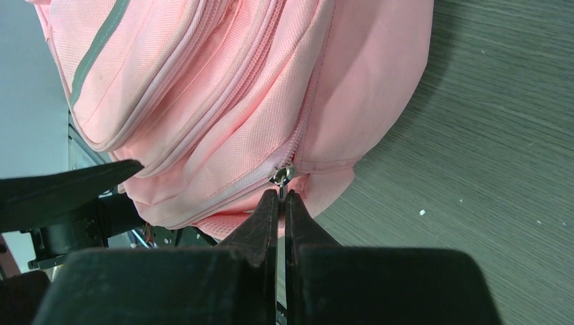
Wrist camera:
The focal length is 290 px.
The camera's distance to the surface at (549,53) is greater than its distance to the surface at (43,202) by 0.027 metres.
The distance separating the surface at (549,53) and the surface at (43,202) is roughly 0.289 metres.
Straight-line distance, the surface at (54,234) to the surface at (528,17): 0.500 metres.
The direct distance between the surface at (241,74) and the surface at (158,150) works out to 0.078 metres.
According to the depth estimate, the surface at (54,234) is 0.356 metres from the camera.
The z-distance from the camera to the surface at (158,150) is 0.175 metres.
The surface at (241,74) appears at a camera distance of 0.133 metres.
